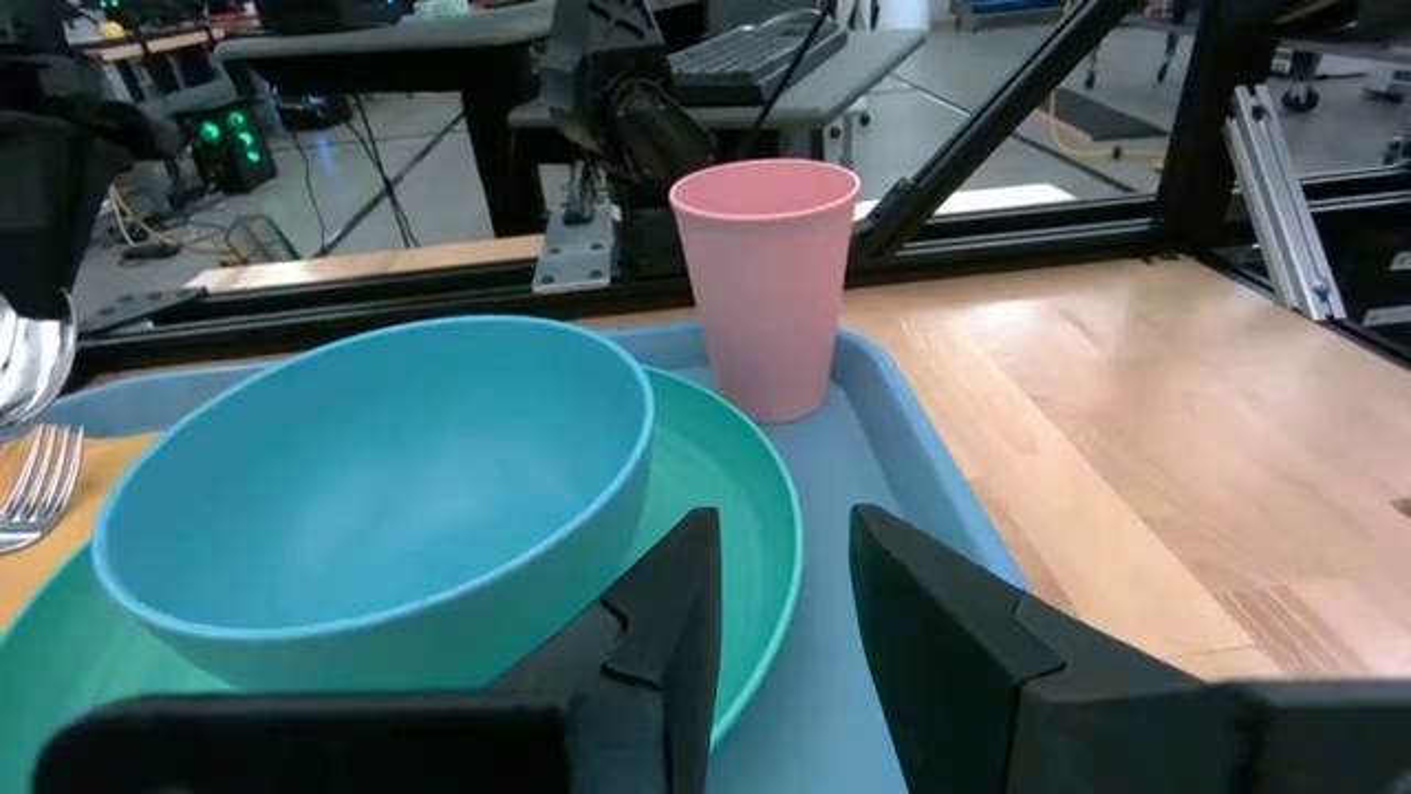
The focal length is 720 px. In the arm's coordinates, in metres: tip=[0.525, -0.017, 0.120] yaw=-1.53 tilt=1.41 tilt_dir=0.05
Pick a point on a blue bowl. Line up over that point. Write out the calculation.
Blue bowl: at (369, 526)
Going straight down, the gripper lands: below the picture
Gap right in the picture ≈ -0.140 m
Gap up in the picture ≈ 0.118 m
Picture right, in the arm's axes = (cos(yaw), sin(yaw)) = (cos(-1.53), sin(-1.53)) = (0.041, -0.999)
Picture up, in the arm's axes = (-sin(yaw), cos(yaw)) = (0.999, 0.041)
Move = gap right × picture right + gap up × picture up = -0.140 × (0.041, -0.999) + 0.118 × (0.999, 0.041) = (0.112, 0.145) m
Goal = tip + move = (0.525, -0.017) + (0.112, 0.145) = (0.637, 0.128) m
Length of the move = √(0.112² + 0.145²) = 0.183 m
Already lined up (within 0.02 m)? 0.183 ≥ 0.02, so no
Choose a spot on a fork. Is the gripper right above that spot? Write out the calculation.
Fork: at (40, 495)
Going straight down, the gripper lands: below the picture
Gap right in the picture ≈ -0.311 m
Gap up in the picture ≈ 0.166 m
Picture right, in the arm's axes = (cos(yaw), sin(yaw)) = (cos(-1.53), sin(-1.53)) = (0.041, -0.999)
Picture up, in the arm's axes = (-sin(yaw), cos(yaw)) = (0.999, 0.041)
Move = gap right × picture right + gap up × picture up = -0.311 × (0.041, -0.999) + 0.166 × (0.999, 0.041) = (0.153, 0.317) m
Goal = tip + move = (0.525, -0.017) + (0.153, 0.317) = (0.678, 0.300) m
Length of the move = √(0.153² + 0.317²) = 0.352 m
Lined up (within 0.02 m)? 0.352 ≥ 0.02, so no
